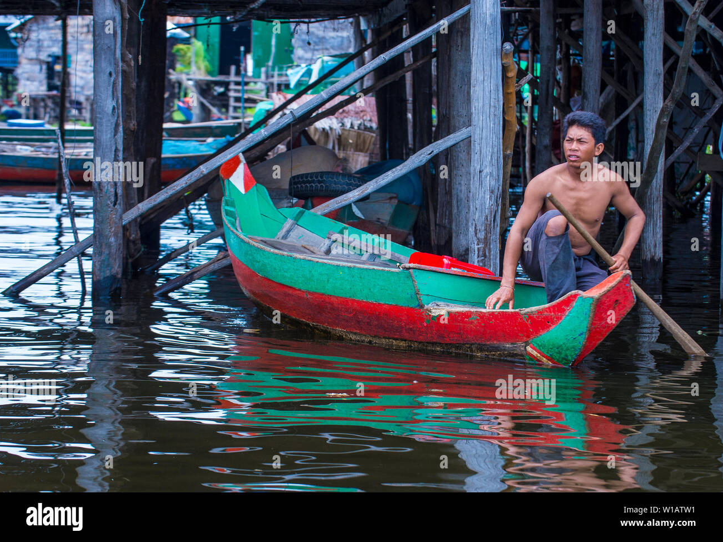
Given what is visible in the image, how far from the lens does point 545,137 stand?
8251mm

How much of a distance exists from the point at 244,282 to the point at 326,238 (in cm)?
92

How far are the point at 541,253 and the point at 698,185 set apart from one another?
41.3ft

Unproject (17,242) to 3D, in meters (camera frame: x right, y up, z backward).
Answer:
(-4.22, 0.35, -9.55)

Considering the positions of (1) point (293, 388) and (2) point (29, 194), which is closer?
(1) point (293, 388)

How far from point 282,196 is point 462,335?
459 cm

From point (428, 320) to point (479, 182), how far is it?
4.46ft

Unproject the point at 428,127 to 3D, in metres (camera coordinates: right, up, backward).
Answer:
(0.80, 1.71, -9.33)

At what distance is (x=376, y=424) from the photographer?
3678 millimetres

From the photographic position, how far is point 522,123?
13.8 m

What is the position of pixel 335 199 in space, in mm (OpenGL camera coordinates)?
(-217, 586, -6371)

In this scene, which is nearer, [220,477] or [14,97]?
[220,477]

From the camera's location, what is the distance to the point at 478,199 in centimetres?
583

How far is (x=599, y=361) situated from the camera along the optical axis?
199 inches

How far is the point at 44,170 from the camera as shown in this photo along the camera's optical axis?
54.9ft

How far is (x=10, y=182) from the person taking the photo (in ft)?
56.7

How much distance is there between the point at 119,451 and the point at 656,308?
3.29 meters

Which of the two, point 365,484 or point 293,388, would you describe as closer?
point 365,484

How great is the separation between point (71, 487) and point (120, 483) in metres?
0.18

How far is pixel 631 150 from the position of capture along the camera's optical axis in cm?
1206

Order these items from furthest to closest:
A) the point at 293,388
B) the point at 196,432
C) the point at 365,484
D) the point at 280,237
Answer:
the point at 280,237 > the point at 293,388 > the point at 196,432 > the point at 365,484

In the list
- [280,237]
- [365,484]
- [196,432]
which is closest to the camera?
[365,484]

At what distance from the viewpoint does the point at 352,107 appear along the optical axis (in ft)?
58.5
